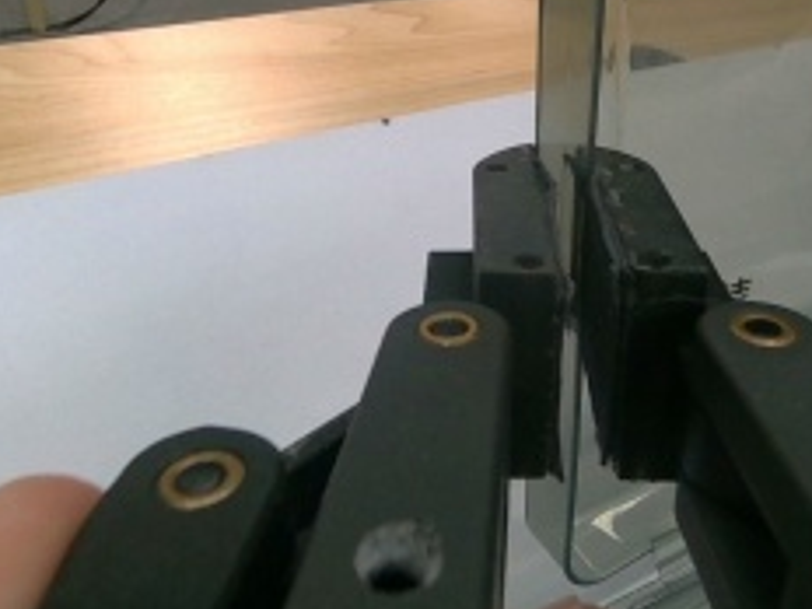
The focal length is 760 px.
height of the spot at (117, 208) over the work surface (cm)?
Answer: 0 cm.
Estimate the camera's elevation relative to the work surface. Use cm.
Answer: 16 cm.
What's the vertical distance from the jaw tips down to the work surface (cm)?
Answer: 8 cm.
